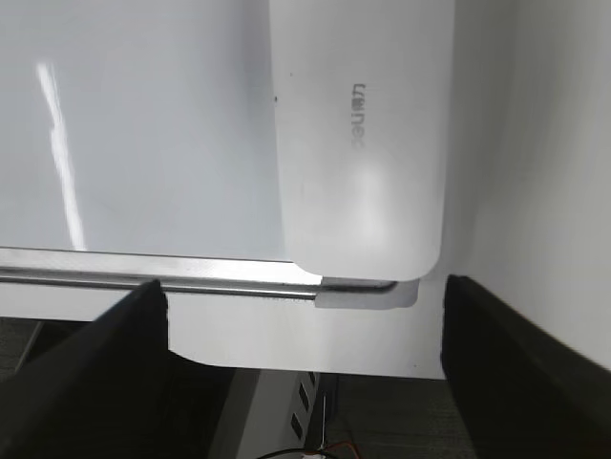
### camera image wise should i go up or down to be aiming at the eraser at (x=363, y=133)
up

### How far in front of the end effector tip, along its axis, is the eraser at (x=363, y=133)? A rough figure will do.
approximately 7 cm

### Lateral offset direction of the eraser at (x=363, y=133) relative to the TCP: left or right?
right

